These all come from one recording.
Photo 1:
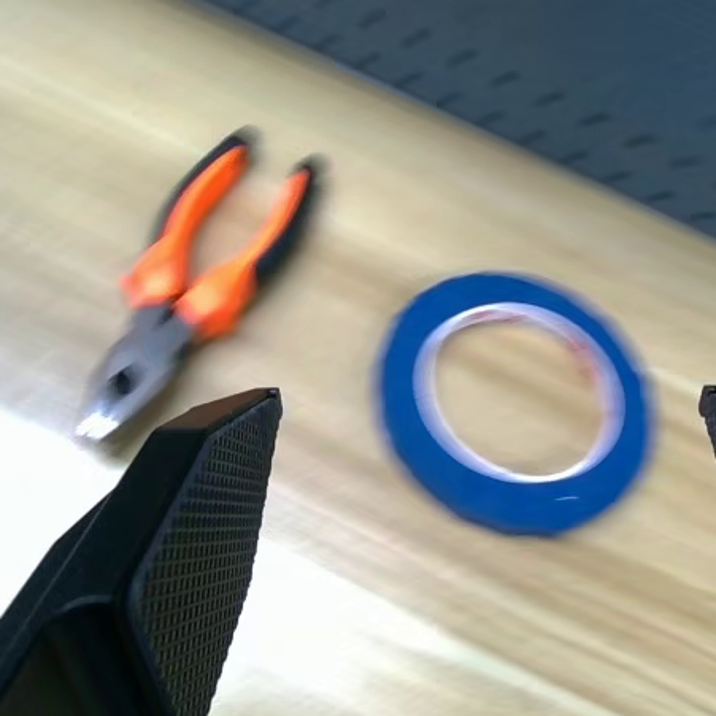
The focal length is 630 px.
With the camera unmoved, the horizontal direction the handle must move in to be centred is right.
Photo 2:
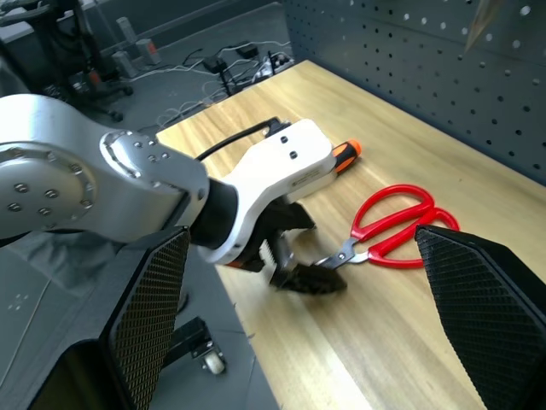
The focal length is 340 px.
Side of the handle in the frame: right.
